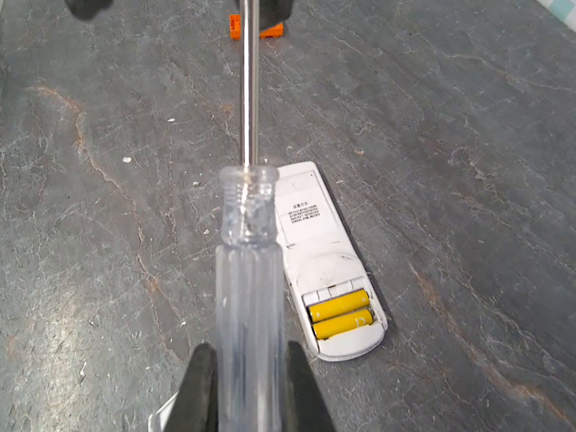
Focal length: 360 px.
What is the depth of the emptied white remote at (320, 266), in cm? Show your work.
Actual size ≈ 14.7 cm
Edges: (281, 167), (357, 356)
Size in pixels = √((357 - 281)² + (356 - 167)²) = 204 px
Distance from the camera = focal length · actual size / size in pixels = 360 · 14.7 / 204 = 25.9 cm
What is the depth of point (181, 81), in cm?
40.3
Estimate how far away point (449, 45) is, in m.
0.435
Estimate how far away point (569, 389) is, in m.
0.237
